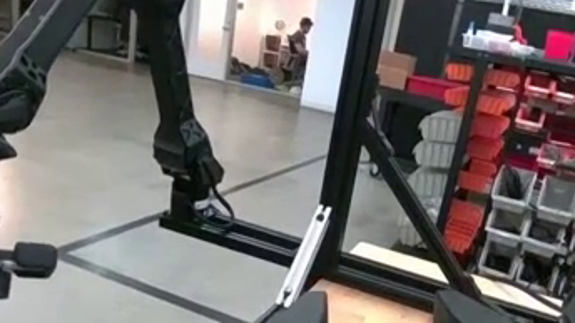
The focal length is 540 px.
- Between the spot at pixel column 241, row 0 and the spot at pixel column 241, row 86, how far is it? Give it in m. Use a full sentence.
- Measured point to point, the spot at pixel column 241, row 86 and the spot at pixel column 241, row 0 are 0.8 meters apart.
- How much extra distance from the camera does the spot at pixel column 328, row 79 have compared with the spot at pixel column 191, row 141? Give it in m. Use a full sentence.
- The depth gap between the spot at pixel column 191, row 141 and the farther spot at pixel column 328, row 79 is 4.3 meters.
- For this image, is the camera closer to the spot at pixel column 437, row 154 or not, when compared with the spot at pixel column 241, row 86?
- Yes.
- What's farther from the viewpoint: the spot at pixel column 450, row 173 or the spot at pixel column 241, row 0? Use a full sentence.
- Given the spot at pixel column 450, row 173 and the spot at pixel column 241, row 0, the farther one from the lens is the spot at pixel column 241, row 0.
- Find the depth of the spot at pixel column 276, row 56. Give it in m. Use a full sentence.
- From the viewpoint of this photo, the spot at pixel column 276, row 56 is 5.3 meters away.
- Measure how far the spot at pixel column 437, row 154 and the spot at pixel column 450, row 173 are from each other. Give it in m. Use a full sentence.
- Measured in 3D, the distance from the spot at pixel column 437, row 154 to the spot at pixel column 450, row 173 is 0.1 meters.
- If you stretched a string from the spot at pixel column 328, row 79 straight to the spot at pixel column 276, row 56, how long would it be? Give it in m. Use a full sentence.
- Measured in 3D, the distance from the spot at pixel column 328, row 79 to the spot at pixel column 276, row 56 is 0.6 meters.
